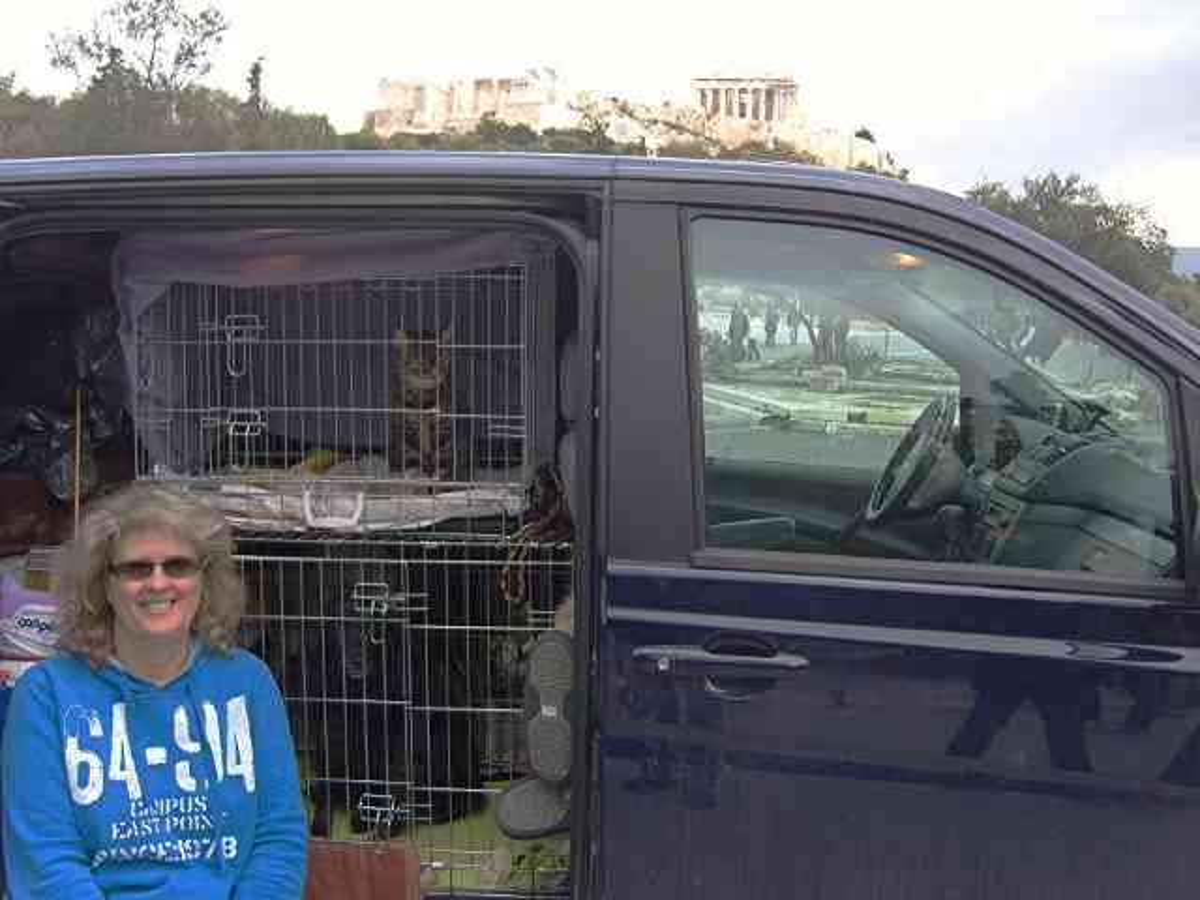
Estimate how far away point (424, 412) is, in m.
3.143
